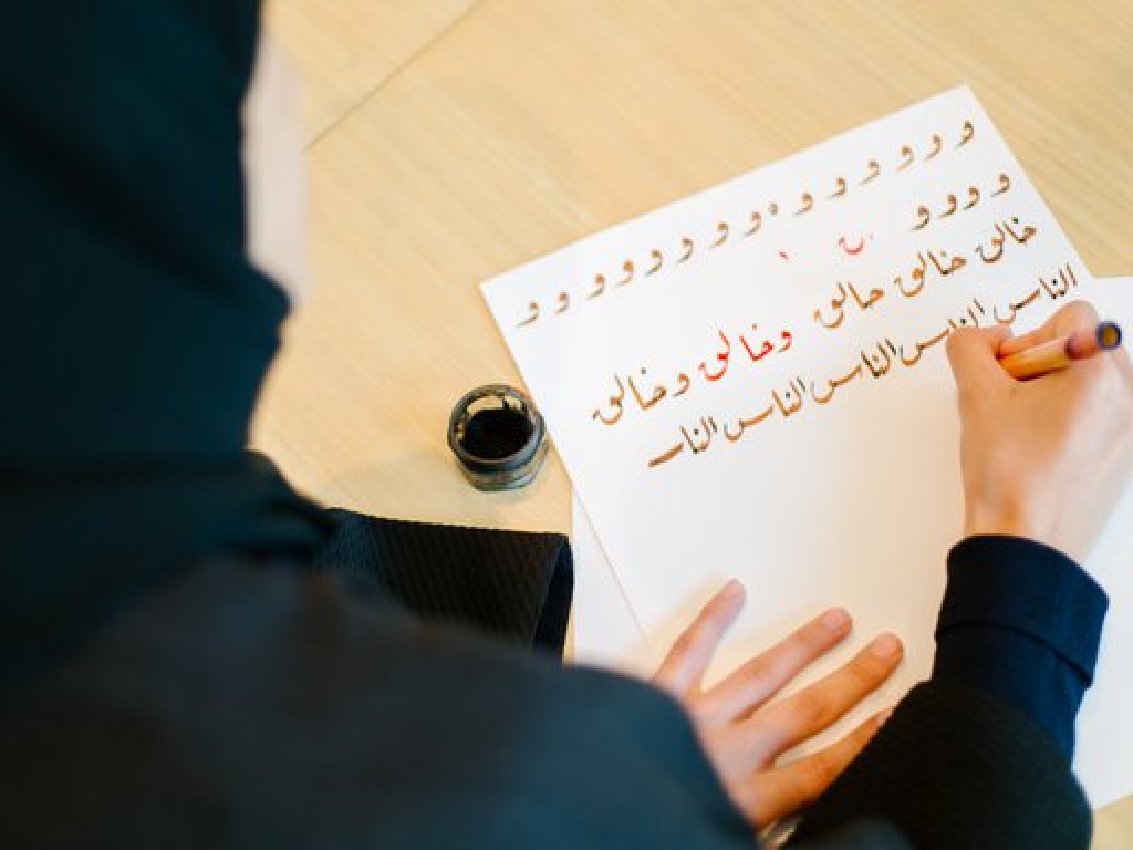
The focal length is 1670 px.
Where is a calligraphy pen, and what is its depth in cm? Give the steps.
Position in the image: (1063, 350)
Opposite edges: (1007, 370), (1120, 330)
Size in pixels = √((1120 - 1007)² + (370 - 330)²) = 120 px
True size ≈ 4.7 cm
Depth = focal length · true size / size in pixels = 1670 · 4.7 / 120 = 65.4 cm
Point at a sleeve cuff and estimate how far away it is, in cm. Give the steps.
Position in the image: (1025, 596)
Opposite edges: (948, 563), (1100, 629)
Size in pixels = √((1100 - 948)² + (629 - 563)²) = 166 px
True size ≈ 6.3 cm
Depth = focal length · true size / size in pixels = 1670 · 6.3 / 166 = 63.4 cm
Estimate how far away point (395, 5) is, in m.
0.803
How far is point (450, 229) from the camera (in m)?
0.741
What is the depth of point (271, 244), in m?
0.535
